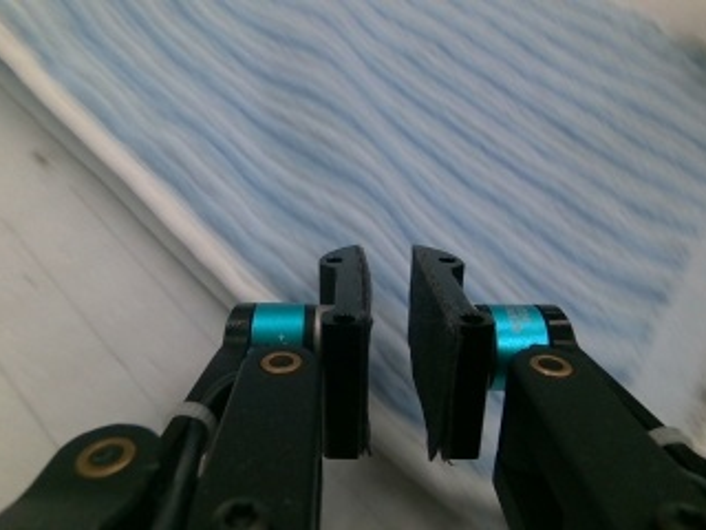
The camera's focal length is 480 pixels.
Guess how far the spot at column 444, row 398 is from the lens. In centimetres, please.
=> Approximately 7.9 cm.
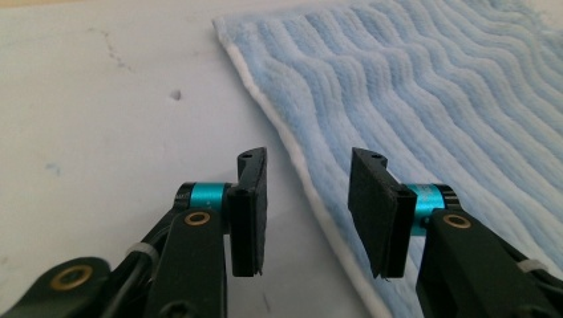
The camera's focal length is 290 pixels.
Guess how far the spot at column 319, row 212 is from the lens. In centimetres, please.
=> Approximately 11.9 cm.
